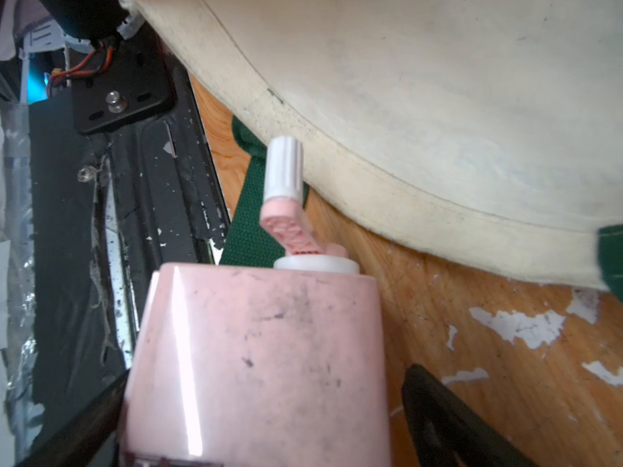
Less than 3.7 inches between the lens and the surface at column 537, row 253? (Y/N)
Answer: N
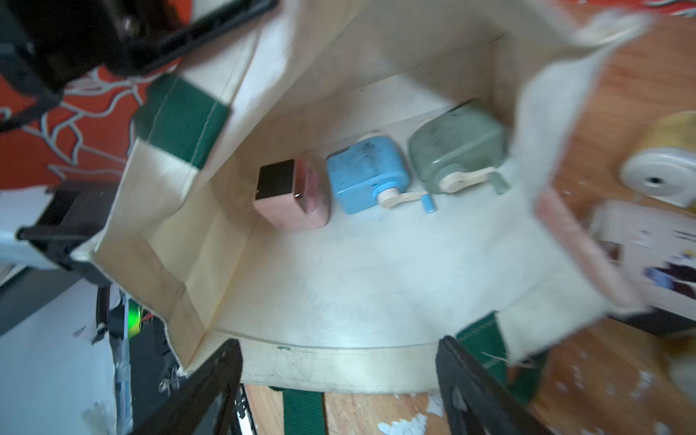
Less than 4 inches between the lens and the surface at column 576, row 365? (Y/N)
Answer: N
